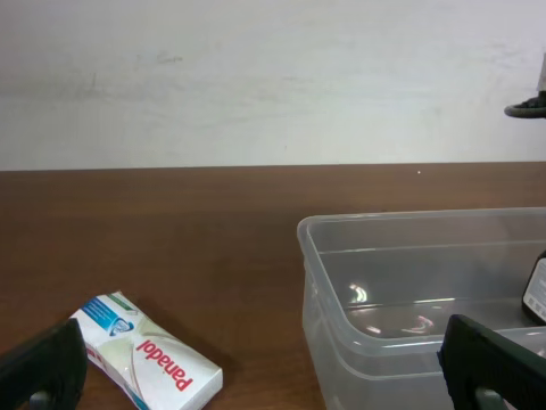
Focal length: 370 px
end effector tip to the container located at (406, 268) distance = 0.26 metres
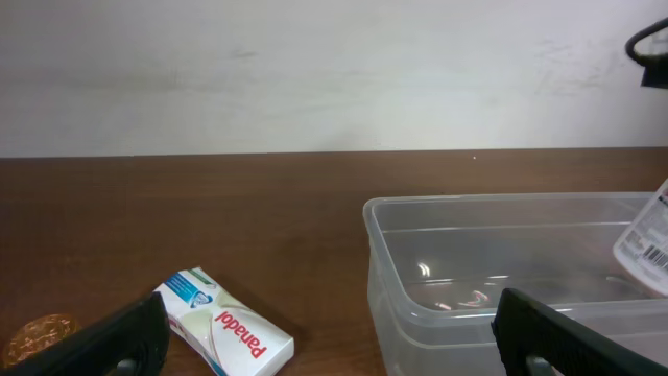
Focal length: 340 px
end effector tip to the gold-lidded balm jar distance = 0.24 metres
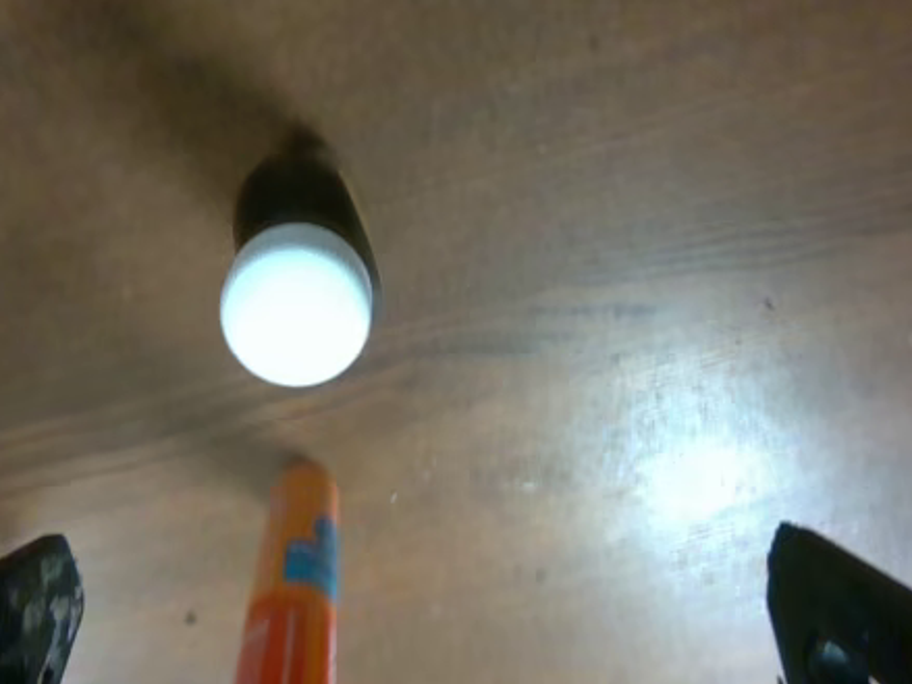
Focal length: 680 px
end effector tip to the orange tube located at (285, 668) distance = 0.10 metres
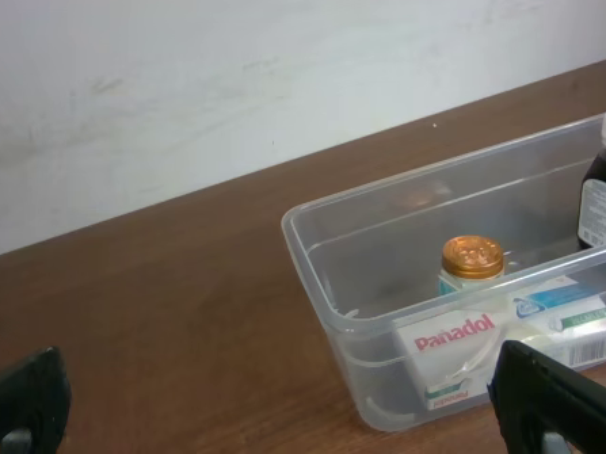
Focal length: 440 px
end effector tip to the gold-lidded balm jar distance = 0.24 metres
